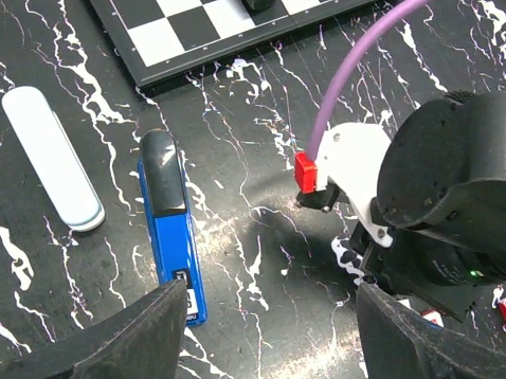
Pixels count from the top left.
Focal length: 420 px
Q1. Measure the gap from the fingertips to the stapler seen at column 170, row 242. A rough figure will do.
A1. 0.17 m, roughly.

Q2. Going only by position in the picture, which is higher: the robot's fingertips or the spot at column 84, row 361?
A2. The robot's fingertips are higher in the picture.

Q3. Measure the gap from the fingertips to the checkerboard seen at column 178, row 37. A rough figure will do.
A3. 0.30 m, roughly.

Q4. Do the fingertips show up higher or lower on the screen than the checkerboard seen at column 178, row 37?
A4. The fingertips are lower in the image.

